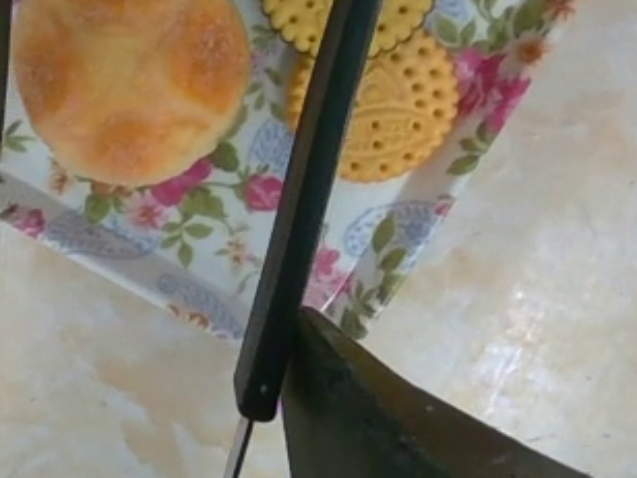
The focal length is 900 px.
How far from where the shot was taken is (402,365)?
0.299 meters

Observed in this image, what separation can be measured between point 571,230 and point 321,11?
4.15 inches

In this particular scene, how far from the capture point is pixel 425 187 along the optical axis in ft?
0.905

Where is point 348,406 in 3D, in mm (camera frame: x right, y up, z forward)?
(3, -20, 110)

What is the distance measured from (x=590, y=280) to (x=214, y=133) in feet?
0.428

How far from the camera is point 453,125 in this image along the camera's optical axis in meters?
0.275

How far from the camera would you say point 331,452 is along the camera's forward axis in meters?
0.117

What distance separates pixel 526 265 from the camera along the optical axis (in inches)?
11.67

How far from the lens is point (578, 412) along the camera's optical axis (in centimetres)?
31.0

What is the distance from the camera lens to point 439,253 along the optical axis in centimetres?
29.2

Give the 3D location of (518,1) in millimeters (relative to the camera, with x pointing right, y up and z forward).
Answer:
(55, 69, 274)

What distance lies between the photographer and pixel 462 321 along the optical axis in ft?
0.978

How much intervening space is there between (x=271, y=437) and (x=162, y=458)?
37 millimetres

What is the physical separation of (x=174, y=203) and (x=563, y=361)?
0.132 m

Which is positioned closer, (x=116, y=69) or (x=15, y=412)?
(x=116, y=69)

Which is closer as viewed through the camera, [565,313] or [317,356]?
[317,356]

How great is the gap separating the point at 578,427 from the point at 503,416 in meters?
0.024

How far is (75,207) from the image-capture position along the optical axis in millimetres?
269

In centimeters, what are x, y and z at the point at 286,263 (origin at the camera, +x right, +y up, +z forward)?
(-0.5, -0.4, 13.2)

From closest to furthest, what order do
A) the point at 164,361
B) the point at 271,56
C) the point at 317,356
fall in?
the point at 317,356 → the point at 271,56 → the point at 164,361

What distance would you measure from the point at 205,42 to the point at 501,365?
14.4 centimetres

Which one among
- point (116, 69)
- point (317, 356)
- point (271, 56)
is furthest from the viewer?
point (271, 56)
